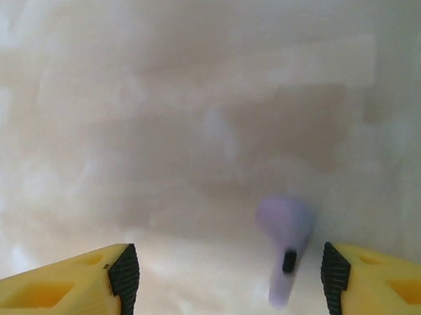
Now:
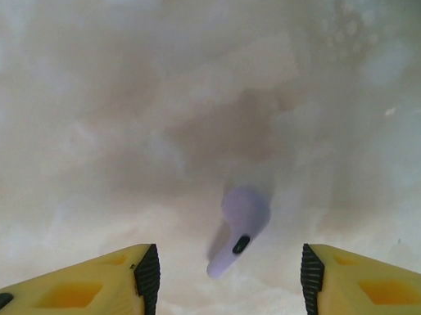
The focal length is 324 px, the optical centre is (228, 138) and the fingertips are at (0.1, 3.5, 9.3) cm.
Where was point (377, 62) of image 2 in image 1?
out of view
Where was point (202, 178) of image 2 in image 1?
[252, 175]
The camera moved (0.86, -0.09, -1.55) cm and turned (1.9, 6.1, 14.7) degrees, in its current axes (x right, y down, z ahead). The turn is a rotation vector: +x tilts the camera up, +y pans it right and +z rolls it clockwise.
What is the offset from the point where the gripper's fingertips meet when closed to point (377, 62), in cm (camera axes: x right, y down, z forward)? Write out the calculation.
Match in image 1: out of view, so can't triangulate
Estimated depth ~ 10.7 cm
Right of the camera = (x - centre x) * depth / focal length = (377 - 228) * 10.7 / 324 = 4.9 cm
Down from the camera = (y - centre y) * depth / focal length = (62 - 138) * 10.7 / 324 = -2.5 cm
Offset = (right, down, depth) - fingertips = (4.9, -2.5, 10.7) - (0.1, 3.5, 9.3) = (4.8, -6.0, 1.4) cm
Is that point where the fingertips would close? no
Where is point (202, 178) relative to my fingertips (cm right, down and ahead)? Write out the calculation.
Match in image 1: (252, 175)
Lens distortion: small
With the camera's turn undone = (252, 175) rotated by (-1.9, -6.1, -14.7) degrees = (228, 183)
Disparity in x = 228 - 202 = 26 px
Pixels from centre = 228 - 228 = 0 px
Depth = (focal length * move right - pixels from centre * move ahead) / disparity = (324 * 0.86 - 0 * (-1.55)) / 26 = (278.64 - 0) / 26 = 278.64 / 26 = 10.7 cm
Right of the camera = (x - centre x) * depth / focal length = (202 - 228) * 10.7 / 324 = -0.9 cm
Down from the camera = (y - centre y) * depth / focal length = (178 - 138) * 10.7 / 324 = 1.3 cm
Offset = (right, down, depth) - fingertips = (-0.9, 1.3, 10.7) - (0.1, 3.5, 9.3) = (-1.0, -2.2, 1.4) cm
Is that point where the fingertips would close? no
